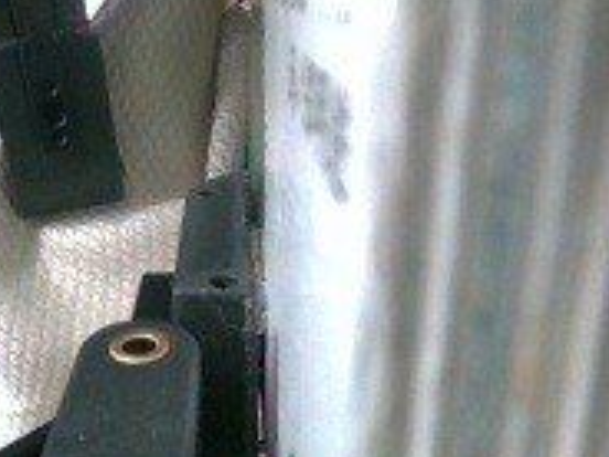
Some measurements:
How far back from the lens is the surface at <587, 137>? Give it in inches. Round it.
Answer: Roughly 2 in.
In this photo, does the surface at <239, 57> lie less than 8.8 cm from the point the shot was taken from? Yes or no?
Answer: No.
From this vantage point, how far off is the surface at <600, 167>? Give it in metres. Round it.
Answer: Roughly 0.05 m.
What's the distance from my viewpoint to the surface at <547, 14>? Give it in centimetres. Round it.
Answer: Roughly 5 cm.
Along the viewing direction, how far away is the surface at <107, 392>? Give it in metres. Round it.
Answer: Roughly 0.07 m.
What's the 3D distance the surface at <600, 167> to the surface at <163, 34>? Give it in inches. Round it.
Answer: Roughly 5 in.
